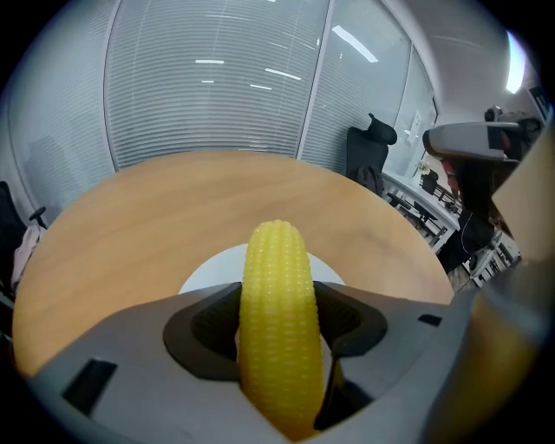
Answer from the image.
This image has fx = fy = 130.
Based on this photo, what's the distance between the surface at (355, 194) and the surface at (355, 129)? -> Just about 74.4 cm.
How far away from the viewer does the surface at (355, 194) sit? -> Roughly 36.1 cm from the viewpoint.
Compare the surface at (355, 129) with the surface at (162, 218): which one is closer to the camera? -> The closer one is the surface at (162, 218).
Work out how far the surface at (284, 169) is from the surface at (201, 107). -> Best guess: 50.3 cm.
